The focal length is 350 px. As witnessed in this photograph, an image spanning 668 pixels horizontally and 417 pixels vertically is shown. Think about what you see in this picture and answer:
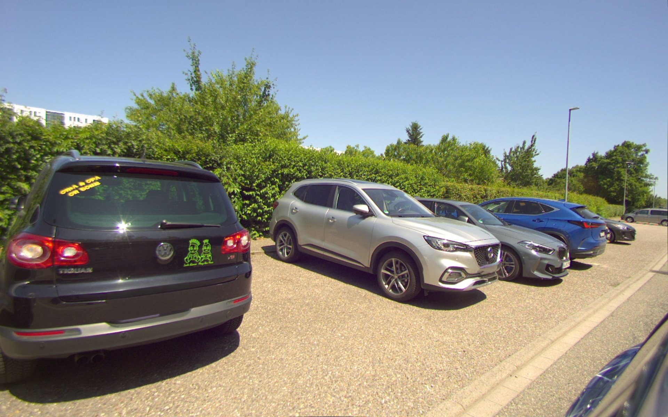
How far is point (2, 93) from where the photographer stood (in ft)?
19.4

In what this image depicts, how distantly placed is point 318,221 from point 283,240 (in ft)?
3.88

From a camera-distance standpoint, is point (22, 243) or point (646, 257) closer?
point (22, 243)

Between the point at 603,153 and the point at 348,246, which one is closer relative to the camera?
the point at 348,246

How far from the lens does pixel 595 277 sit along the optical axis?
7.41 meters

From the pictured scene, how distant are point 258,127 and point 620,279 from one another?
374 inches

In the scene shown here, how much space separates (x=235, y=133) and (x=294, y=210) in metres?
4.68

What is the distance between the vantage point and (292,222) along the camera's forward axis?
262 inches

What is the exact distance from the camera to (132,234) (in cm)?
226

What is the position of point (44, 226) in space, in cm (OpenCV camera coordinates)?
(-185, 14, 225)

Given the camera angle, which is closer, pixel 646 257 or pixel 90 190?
pixel 90 190

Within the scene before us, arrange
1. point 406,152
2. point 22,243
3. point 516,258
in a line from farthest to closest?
point 406,152, point 516,258, point 22,243

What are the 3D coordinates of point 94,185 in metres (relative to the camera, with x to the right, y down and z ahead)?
(-1.63, -0.12, 2.40)

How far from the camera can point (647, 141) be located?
226ft

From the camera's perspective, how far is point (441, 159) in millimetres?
20415

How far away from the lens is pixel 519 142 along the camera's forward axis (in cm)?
2924

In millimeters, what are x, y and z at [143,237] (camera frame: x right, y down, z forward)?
(-1238, 212, 2304)

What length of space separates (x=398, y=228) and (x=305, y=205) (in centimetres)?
226

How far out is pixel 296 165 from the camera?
9.47 m

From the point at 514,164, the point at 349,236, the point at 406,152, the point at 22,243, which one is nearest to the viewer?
the point at 22,243

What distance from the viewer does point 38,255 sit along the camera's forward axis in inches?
86.3

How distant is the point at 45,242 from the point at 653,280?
411 inches

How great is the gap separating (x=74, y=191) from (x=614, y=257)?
1322cm
